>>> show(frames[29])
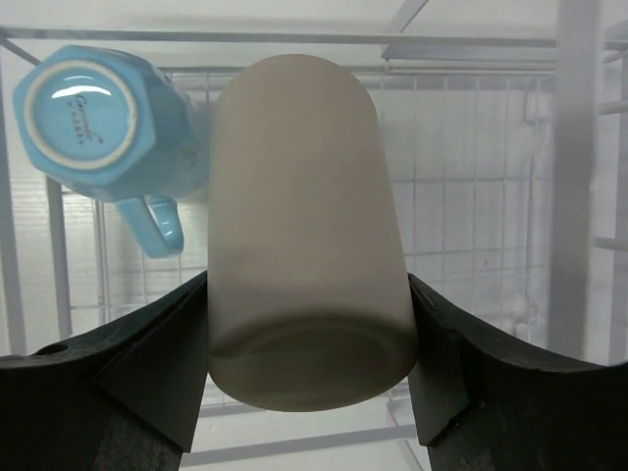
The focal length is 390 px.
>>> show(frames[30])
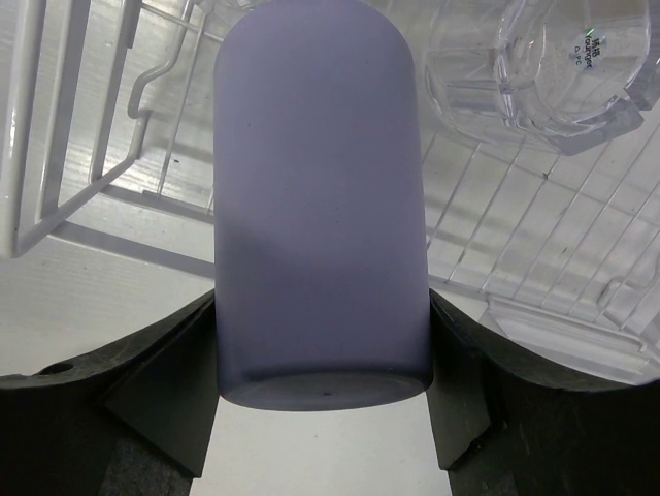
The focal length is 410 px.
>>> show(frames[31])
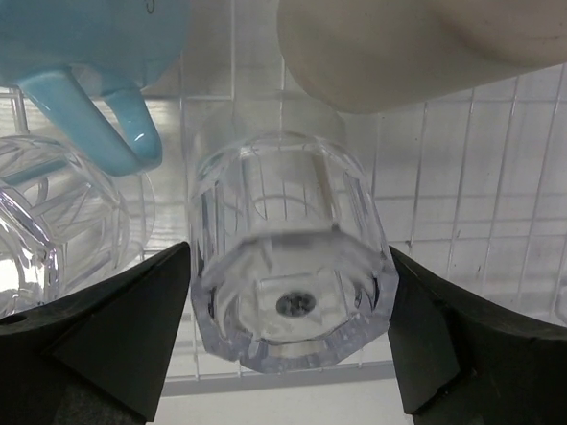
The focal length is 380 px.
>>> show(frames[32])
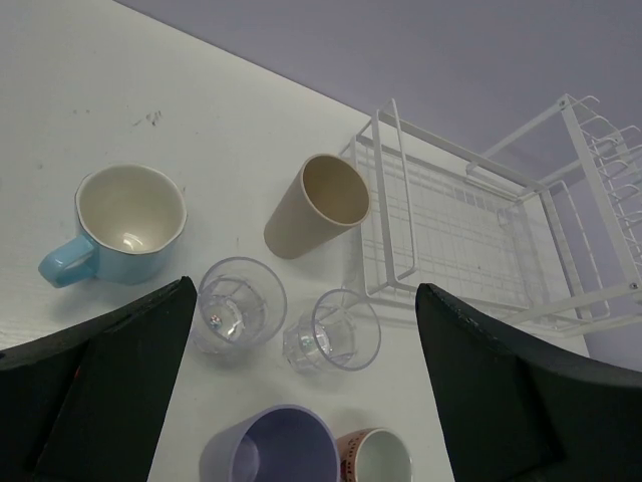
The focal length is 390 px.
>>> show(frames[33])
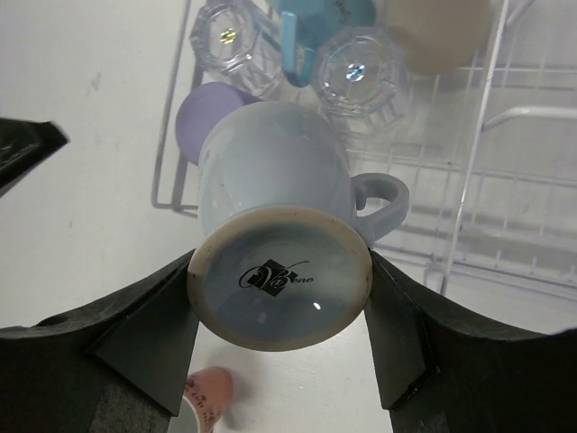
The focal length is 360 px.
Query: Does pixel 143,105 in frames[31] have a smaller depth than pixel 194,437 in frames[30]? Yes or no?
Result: no
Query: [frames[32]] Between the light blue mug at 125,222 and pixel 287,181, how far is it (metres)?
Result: 0.236
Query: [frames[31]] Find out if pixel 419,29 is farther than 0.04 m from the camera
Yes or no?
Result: yes
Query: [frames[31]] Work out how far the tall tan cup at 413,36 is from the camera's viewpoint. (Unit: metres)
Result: 0.085
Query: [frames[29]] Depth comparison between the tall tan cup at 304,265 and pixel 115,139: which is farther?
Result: pixel 115,139
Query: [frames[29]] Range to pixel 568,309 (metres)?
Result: 0.386
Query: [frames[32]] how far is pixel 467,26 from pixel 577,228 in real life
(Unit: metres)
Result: 0.559
